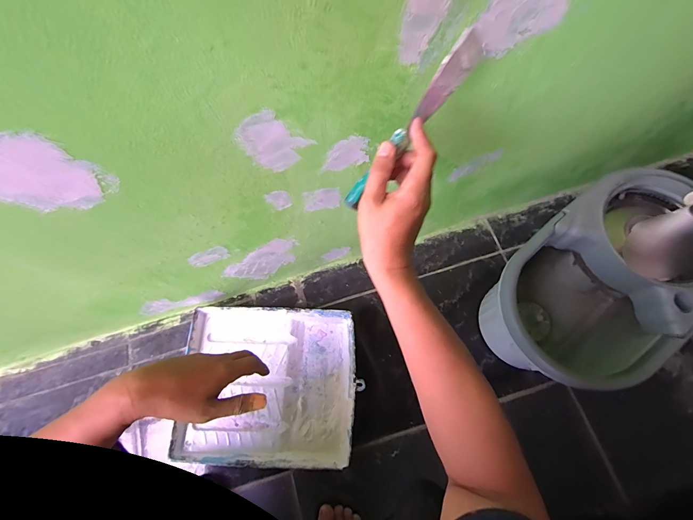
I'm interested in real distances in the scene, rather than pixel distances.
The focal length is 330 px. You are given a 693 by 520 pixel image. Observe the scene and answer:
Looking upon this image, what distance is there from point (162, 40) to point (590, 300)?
0.864 m

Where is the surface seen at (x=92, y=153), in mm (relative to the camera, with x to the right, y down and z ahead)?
(-239, -100, 306)

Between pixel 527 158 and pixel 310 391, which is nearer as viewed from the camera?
pixel 527 158

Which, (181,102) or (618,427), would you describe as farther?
(618,427)

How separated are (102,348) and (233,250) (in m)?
0.450

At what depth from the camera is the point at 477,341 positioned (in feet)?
2.314

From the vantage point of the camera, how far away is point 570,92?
18.32 inches

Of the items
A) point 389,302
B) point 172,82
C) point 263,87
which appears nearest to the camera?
point 172,82

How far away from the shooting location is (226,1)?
0.758 feet

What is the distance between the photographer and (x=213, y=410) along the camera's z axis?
0.353 meters

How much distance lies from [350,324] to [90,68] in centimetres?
55.8

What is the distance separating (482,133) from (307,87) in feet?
0.947

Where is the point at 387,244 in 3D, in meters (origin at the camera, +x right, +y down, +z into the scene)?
(0.042, -0.016, 0.333)

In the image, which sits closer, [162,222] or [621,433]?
[162,222]

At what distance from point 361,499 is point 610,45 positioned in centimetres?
81.3

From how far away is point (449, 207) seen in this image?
0.680m

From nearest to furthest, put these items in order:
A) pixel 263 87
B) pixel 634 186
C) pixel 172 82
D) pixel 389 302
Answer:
pixel 172 82
pixel 263 87
pixel 389 302
pixel 634 186

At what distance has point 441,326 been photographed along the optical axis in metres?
0.329

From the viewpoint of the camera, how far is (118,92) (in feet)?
0.852

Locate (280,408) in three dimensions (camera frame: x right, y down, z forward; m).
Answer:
(-0.135, 0.302, 0.663)

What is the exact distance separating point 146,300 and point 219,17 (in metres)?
0.560

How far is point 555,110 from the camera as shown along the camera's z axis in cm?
49.0

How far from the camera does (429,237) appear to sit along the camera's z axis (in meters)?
0.789
